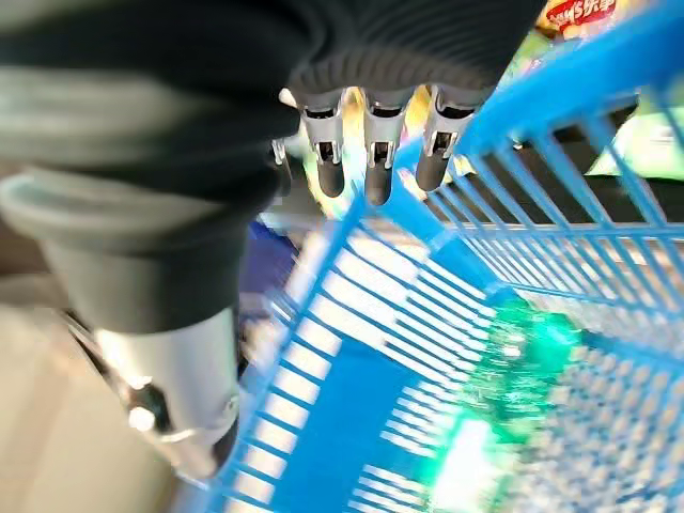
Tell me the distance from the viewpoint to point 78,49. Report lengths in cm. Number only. 3.7
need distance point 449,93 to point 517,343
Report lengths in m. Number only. 0.263
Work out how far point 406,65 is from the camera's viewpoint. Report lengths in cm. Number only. 7.2
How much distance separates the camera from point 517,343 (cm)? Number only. 29.7
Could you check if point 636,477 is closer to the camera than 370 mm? Yep.
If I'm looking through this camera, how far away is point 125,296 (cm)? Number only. 5.6
